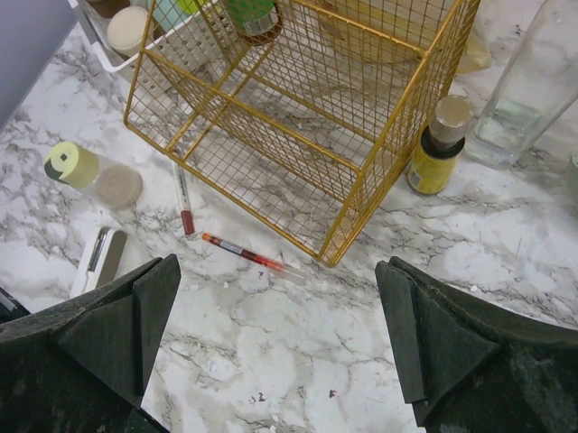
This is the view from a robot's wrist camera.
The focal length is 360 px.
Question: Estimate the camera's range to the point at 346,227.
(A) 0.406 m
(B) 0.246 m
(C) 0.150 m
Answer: (A) 0.406 m

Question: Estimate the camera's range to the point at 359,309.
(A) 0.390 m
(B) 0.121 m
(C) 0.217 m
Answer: (A) 0.390 m

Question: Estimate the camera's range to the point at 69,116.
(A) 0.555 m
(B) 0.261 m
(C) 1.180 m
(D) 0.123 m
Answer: (A) 0.555 m

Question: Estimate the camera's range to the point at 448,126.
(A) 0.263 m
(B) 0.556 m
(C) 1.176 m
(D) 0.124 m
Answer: (A) 0.263 m

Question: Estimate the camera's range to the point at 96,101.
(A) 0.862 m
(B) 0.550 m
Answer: (B) 0.550 m

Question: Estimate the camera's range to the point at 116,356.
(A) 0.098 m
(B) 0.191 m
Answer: (A) 0.098 m

